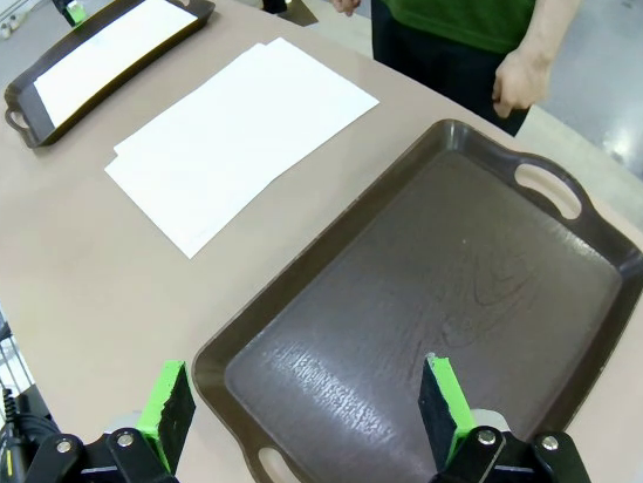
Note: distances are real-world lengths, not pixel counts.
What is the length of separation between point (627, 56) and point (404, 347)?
2311 millimetres

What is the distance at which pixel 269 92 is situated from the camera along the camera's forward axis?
542mm

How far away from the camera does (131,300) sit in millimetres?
425

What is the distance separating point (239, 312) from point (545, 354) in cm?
28.4

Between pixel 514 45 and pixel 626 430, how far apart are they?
1.903 feet

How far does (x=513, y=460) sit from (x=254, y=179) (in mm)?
425

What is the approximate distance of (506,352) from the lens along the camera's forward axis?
35.0cm

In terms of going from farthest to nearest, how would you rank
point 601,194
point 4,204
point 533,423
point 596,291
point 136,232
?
point 601,194 > point 4,204 > point 136,232 > point 596,291 > point 533,423

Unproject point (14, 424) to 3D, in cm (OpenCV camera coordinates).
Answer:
(-45.3, 27.5, 46.7)

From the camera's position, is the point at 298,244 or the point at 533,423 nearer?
the point at 533,423

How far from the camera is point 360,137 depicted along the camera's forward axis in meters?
0.486

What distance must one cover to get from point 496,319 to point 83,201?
20.19 inches

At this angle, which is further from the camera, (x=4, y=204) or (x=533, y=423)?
(x=4, y=204)

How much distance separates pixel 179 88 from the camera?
0.575 meters

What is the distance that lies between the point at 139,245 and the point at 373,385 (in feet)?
0.982

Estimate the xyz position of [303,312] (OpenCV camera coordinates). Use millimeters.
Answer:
(-16, 66, 392)

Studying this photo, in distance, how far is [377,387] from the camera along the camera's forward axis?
1.155ft

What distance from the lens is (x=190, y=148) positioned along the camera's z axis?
51.4cm

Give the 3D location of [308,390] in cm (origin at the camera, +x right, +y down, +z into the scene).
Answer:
(-1.1, 13.2, 35.8)

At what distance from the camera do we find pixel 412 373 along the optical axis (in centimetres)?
35.4

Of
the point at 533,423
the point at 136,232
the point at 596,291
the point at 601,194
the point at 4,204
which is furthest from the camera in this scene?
the point at 601,194

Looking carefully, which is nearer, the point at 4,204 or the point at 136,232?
the point at 136,232

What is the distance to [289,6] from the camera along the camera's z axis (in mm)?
2073
